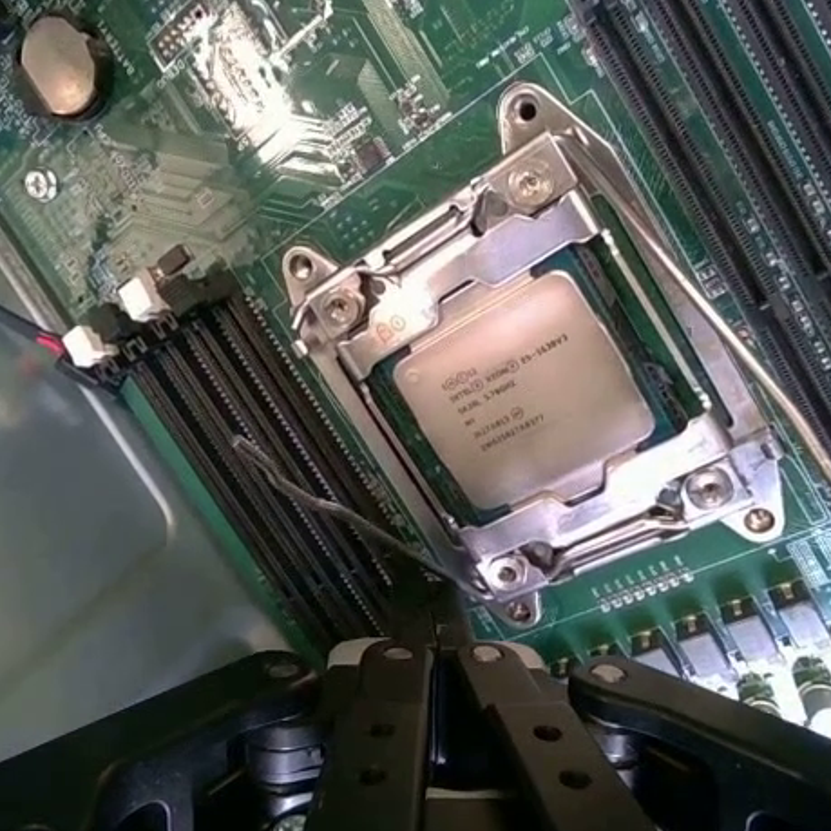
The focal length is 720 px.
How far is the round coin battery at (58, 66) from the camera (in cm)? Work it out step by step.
Physical size ≈ 2.0 cm
Edges: (58, 17), (58, 114)
Size in pixels = 114 - 17 = 97 px
Distance from the camera = focal length × physical size / size in pixels = 720 × 2.0 / 97 = 14.8 cm
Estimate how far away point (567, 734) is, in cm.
8.6
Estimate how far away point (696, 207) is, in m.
0.13
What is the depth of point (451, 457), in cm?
15.5
